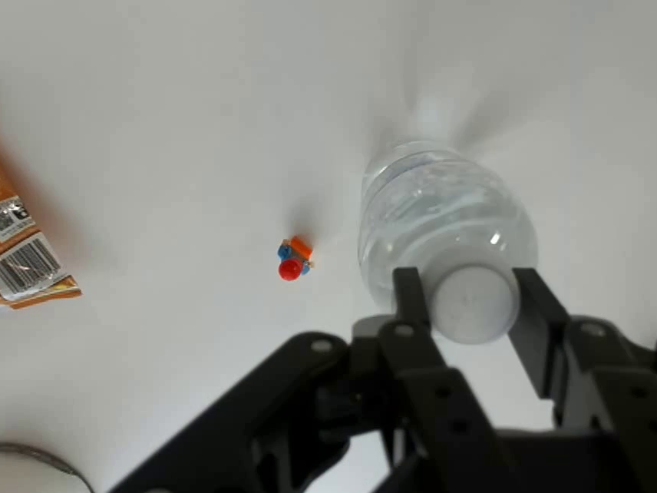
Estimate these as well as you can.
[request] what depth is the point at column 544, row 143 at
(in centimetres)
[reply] 32.6
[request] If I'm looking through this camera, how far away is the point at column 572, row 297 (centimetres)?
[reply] 35.5
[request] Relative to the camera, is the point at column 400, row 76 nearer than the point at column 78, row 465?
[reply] yes
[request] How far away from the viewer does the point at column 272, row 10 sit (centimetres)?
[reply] 31.9
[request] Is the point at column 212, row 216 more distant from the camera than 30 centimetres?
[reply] yes
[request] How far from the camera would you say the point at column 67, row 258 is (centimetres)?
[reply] 38.1
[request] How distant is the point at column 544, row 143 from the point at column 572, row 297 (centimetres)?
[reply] 10.3
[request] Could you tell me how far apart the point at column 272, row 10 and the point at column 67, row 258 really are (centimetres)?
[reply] 20.8
